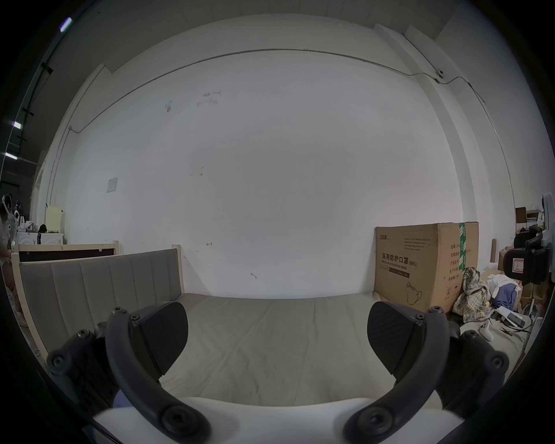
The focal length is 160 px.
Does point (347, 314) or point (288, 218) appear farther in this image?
point (288, 218)

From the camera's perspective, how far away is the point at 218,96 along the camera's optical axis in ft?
4.089

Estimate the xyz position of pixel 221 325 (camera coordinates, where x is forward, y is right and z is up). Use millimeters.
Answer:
(696, -286, -522)

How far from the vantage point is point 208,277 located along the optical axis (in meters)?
1.141

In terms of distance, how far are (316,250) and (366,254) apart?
1.273 feet

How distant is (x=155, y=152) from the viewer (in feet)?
4.089

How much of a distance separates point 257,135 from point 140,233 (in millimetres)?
1396

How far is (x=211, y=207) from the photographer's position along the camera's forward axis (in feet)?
3.849

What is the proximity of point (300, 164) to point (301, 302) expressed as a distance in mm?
976

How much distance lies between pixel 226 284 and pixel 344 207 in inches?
40.90

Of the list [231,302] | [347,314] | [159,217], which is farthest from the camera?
[159,217]

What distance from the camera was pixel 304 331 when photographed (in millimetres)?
654

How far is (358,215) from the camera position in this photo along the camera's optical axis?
1111 millimetres

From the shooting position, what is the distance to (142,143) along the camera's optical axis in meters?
1.270

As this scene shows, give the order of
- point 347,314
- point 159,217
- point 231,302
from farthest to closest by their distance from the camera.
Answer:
point 159,217 > point 231,302 > point 347,314

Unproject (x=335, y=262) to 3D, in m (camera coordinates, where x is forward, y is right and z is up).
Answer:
(1.102, 0.406, -0.280)

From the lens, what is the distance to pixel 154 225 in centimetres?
119.3

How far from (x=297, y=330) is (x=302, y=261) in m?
0.509

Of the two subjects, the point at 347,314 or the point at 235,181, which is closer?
the point at 347,314

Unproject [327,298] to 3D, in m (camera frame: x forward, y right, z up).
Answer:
(1.049, 0.351, -0.536)

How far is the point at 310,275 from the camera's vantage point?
1.105m

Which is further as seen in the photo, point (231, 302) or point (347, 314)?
point (231, 302)

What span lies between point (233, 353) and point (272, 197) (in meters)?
0.963
